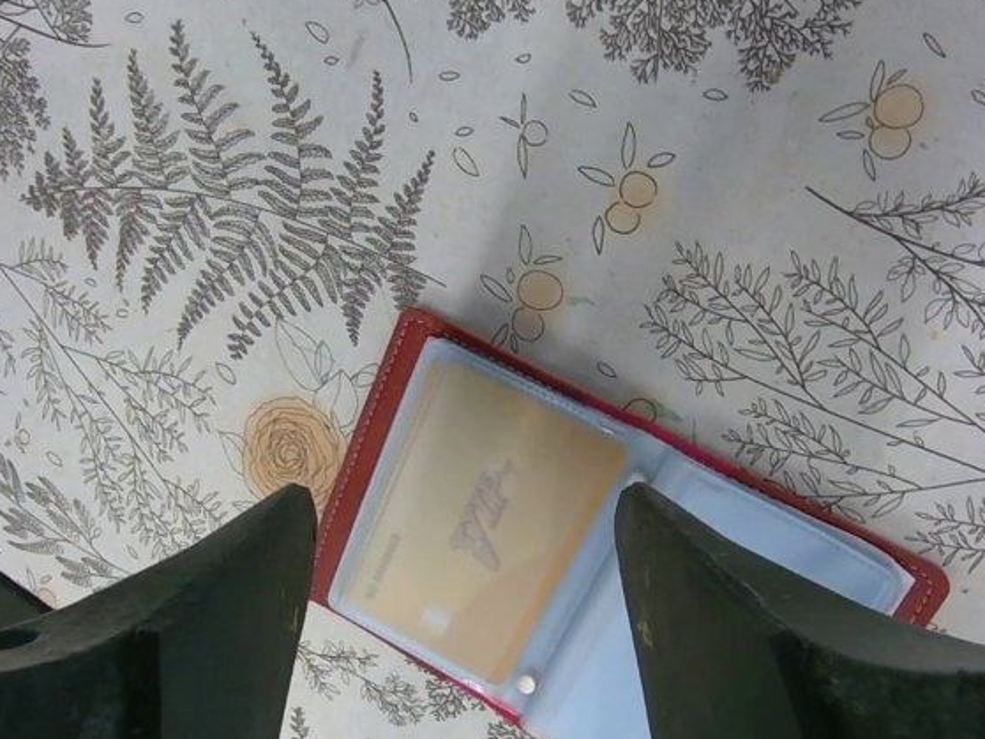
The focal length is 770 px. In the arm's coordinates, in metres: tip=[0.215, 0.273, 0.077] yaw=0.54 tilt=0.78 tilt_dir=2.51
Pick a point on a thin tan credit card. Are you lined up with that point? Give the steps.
Thin tan credit card: pixel (505, 473)
Where the gripper would land if lowered straight down: (549, 438)
Offset right in the image ≈ -0.013 m
Offset up in the image ≈ -0.011 m
Image right, in the arm's axes = (cos(yaw), sin(yaw)) = (cos(0.54), sin(0.54)) = (0.858, 0.514)
Image up, in the arm's axes = (-sin(yaw), cos(yaw)) = (-0.514, 0.858)
Move = offset right × image right + offset up × image up = -0.013 × (0.858, 0.514) + (-0.011) × (-0.514, 0.858) = (-0.005, -0.016) m
Goal = tip + move = (0.215, 0.273) + (-0.005, -0.016) = (0.210, 0.257) m
Distance to move = √((-0.005)² + (-0.016)²) = 0.017 m
Lined up (within 0.02 m)? 0.017 < 0.02, so yes
